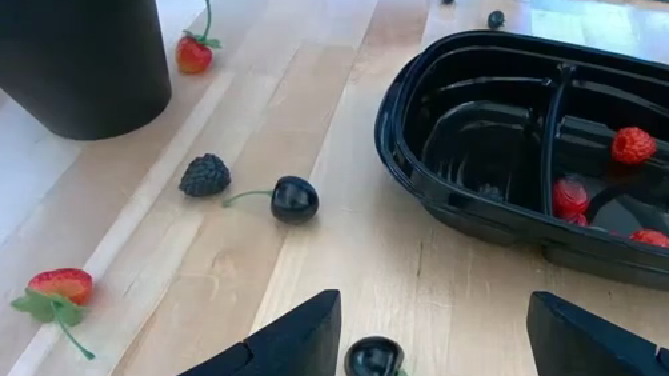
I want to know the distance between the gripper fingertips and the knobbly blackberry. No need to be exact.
18 centimetres.
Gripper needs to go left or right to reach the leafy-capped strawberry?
Left.
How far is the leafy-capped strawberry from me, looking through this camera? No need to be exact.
19 centimetres.
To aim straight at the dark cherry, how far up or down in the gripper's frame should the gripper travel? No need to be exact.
Down 6 centimetres.
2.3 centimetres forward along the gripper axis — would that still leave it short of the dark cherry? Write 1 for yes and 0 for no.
1
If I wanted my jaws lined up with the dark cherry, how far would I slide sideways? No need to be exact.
Left 2 centimetres.
